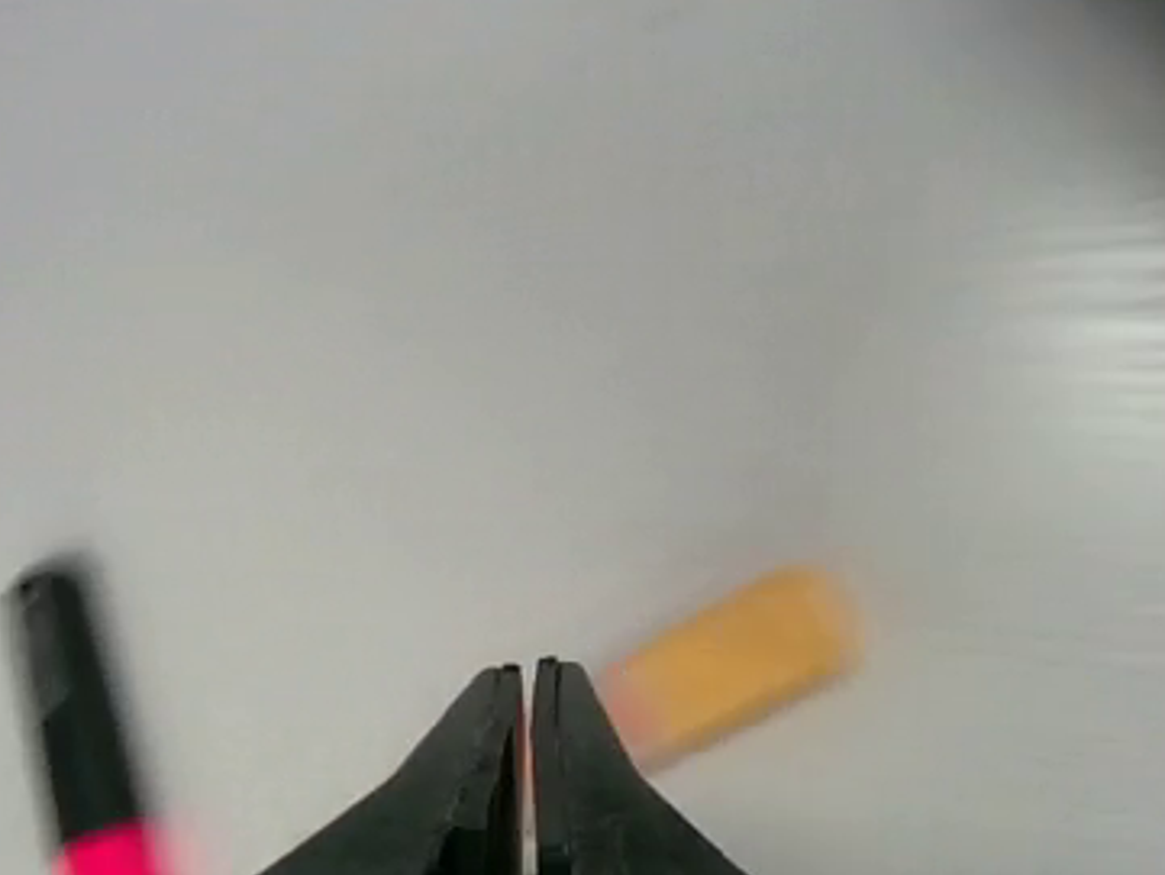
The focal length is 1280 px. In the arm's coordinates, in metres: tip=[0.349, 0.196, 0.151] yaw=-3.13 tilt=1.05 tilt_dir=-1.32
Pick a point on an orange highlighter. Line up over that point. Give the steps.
Orange highlighter: pixel (730, 660)
Where the gripper would land: (766, 693)
Gap right in the image ≈ -0.007 m
Gap up in the image ≈ 0.007 m
Image right, in the arm's axes = (cos(yaw), sin(yaw)) = (cos(-3.13), sin(-3.13)) = (-1.000, -0.012)
Image up, in the arm's axes = (-sin(yaw), cos(yaw)) = (0.012, -1.000)
Move = gap right · image right + gap up · image up = -0.007 · (-1.000, -0.012) + 0.007 · (0.012, -1.000) = (0.007, -0.007) m
Goal = tip + move = (0.349, 0.196) + (0.007, -0.007) = (0.356, 0.189) m
Length of the move = √(0.007² + (-0.007)²) = 0.010 m
Lined up before moving (within 0.02 m)? 0.010 < 0.02, so yes
